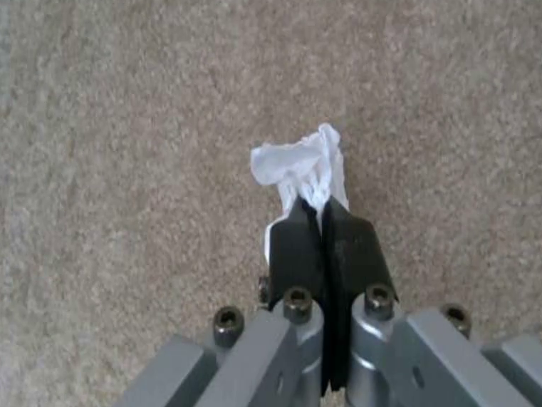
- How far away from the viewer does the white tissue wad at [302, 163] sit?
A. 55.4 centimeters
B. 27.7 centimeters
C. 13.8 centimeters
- C. 13.8 centimeters
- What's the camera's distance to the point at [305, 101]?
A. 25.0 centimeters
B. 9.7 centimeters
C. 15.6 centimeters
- C. 15.6 centimeters
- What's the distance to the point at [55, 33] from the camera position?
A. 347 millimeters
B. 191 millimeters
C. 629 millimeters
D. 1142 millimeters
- B. 191 millimeters
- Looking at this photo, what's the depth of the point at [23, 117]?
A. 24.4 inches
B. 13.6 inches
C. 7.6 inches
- C. 7.6 inches
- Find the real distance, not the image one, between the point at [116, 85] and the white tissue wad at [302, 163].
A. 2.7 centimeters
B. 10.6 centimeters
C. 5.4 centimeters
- B. 10.6 centimeters
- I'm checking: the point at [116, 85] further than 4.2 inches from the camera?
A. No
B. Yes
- B. Yes
